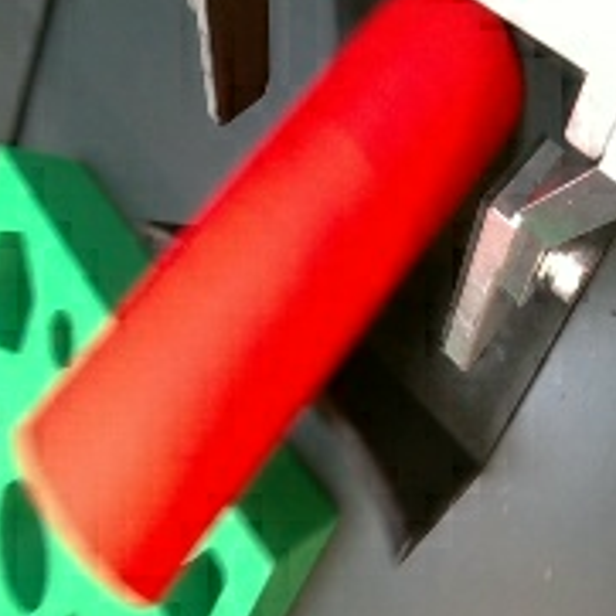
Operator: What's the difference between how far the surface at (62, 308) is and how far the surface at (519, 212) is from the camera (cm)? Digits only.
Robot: 14.8
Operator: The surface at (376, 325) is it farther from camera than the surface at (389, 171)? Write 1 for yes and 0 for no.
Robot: 1
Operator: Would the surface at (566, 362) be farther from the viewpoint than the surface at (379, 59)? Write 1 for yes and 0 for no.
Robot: 1
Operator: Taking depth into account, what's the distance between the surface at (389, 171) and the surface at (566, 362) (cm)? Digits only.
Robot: 8.9
